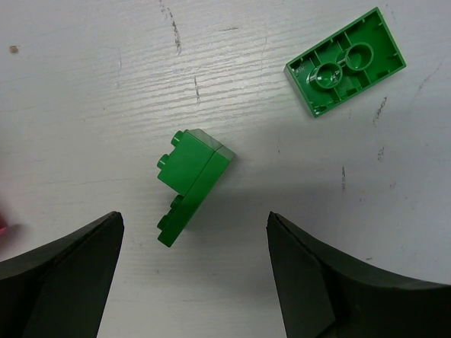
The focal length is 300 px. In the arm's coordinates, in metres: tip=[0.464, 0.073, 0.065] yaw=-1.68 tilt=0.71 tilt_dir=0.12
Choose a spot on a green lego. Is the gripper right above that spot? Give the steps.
Green lego: at (360, 55)
Where the gripper would land: (212, 197)
Offset right in the picture ≈ 0.079 m
Offset up in the picture ≈ 0.083 m
Picture right, in the arm's axes = (cos(yaw), sin(yaw)) = (cos(-1.68), sin(-1.68)) = (-0.109, -0.994)
Picture up, in the arm's axes = (-sin(yaw), cos(yaw)) = (0.994, -0.109)
Move = offset right * picture right + offset up * picture up = 0.079 * (-0.109, -0.994) + 0.083 * (0.994, -0.109) = (0.074, -0.088) m
Goal = tip + move = (0.464, 0.073) + (0.074, -0.088) = (0.538, -0.015) m
Distance to move = sqrt(0.074^2 + (-0.088)^2) = 0.115 m
Lined up (within 0.02 m)? 0.115 >= 0.02, so no
